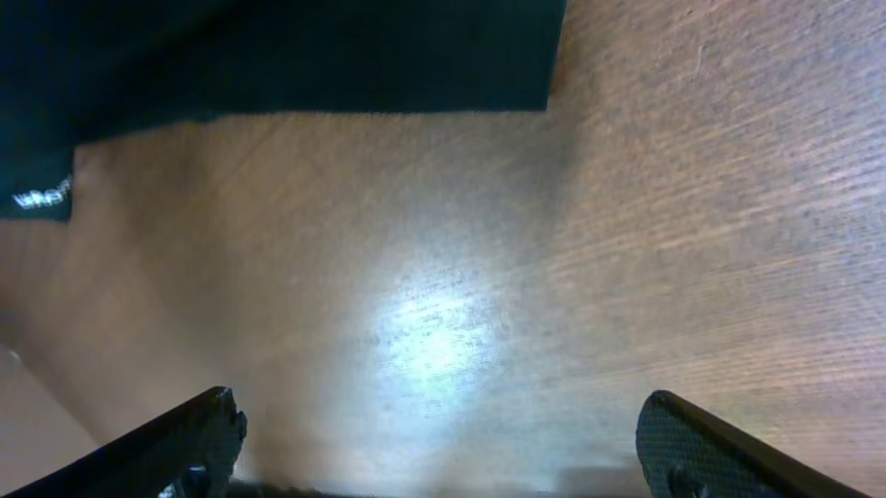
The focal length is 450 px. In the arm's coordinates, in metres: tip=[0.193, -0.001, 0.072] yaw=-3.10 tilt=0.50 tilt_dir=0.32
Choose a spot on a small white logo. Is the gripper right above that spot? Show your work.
Small white logo: at (32, 199)
Spot straight below the gripper: (553, 233)
Gap right in the image ≈ -0.408 m
Gap up in the image ≈ -0.078 m (as if seen from straight overhead; perspective puts the point's pixel above the landing spot)
Image right, in the arm's axes = (cos(yaw), sin(yaw)) = (cos(-3.10), sin(-3.10)) = (-0.999, -0.042)
Image up, in the arm's axes = (-sin(yaw), cos(yaw)) = (0.042, -0.999)
Move = gap right * image right + gap up * image up = -0.408 * (-0.999, -0.042) + (-0.078) * (0.042, -0.999) = (0.404, 0.095) m
Goal = tip + move = (0.193, -0.001) + (0.404, 0.095) = (0.597, 0.094) m
Length of the move = sqrt(0.404^2 + 0.095^2) = 0.415 m
Lined up (within 0.02 m)? 0.415 >= 0.02, so no
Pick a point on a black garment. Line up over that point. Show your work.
Black garment: at (118, 67)
Spot straight below the gripper: (553, 233)
Gap right in the image ≈ -0.228 m
Gap up in the image ≈ 0.036 m
Image right, in the arm's axes = (cos(yaw), sin(yaw)) = (cos(-3.10), sin(-3.10)) = (-0.999, -0.042)
Image up, in the arm's axes = (-sin(yaw), cos(yaw)) = (0.042, -0.999)
Move = gap right * image right + gap up * image up = -0.228 * (-0.999, -0.042) + 0.036 * (0.042, -0.999) = (0.229, -0.026) m
Goal = tip + move = (0.193, -0.001) + (0.229, -0.026) = (0.422, -0.027) m
Length of the move = sqrt(0.229^2 + (-0.026)^2) = 0.230 m
Already lined up (within 0.02 m)? 0.230 >= 0.02, so no
